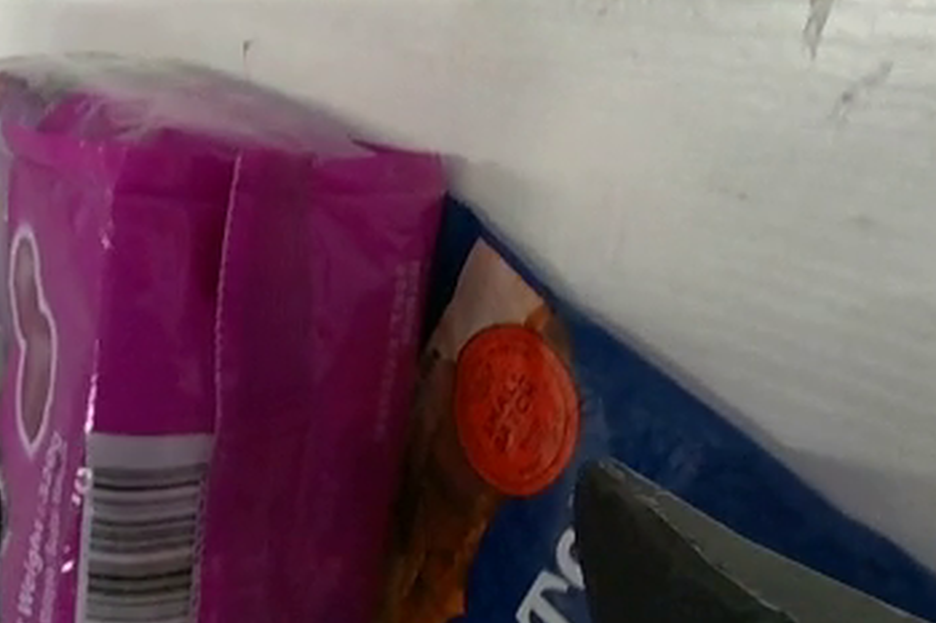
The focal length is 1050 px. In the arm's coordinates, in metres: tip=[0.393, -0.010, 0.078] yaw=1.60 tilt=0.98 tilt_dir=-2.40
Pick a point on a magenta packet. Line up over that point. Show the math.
Magenta packet: pixel (143, 295)
Spot straight below the gripper: (505, 408)
Error right in the picture ≈ -0.025 m
Error up in the picture ≈ 0.025 m
Picture right, in the arm's axes = (cos(yaw), sin(yaw)) = (cos(1.60), sin(1.60)) = (-0.029, 1.000)
Picture up, in the arm's axes = (-sin(yaw), cos(yaw)) = (-1.000, -0.029)
Move = error right * picture right + error up * picture up = -0.025 * (-0.029, 1.000) + 0.025 * (-1.000, -0.029) = (-0.024, -0.026) m
Target = tip + move = (0.393, -0.010) + (-0.024, -0.026) = (0.369, -0.036) m
Distance to move = sqrt((-0.024)^2 + (-0.026)^2) = 0.035 m
Already lined up (within 0.02 m)? 0.035 >= 0.02, so no
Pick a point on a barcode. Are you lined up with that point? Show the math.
Barcode: pixel (143, 477)
Spot straight below the gripper: (505, 408)
Error right in the picture ≈ -0.025 m
Error up in the picture ≈ -0.004 m
Picture right, in the arm's axes = (cos(yaw), sin(yaw)) = (cos(1.60), sin(1.60)) = (-0.029, 1.000)
Picture up, in the arm's axes = (-sin(yaw), cos(yaw)) = (-1.000, -0.029)
Move = error right * picture right + error up * picture up = -0.025 * (-0.029, 1.000) + (-0.004) * (-1.000, -0.029) = (0.005, -0.025) m
Target = tip + move = (0.393, -0.010) + (0.005, -0.025) = (0.398, -0.035) m
Distance to move = sqrt(0.005^2 + (-0.025)^2) = 0.025 m
Lined up (within 0.02 m)? 0.025 >= 0.02, so no
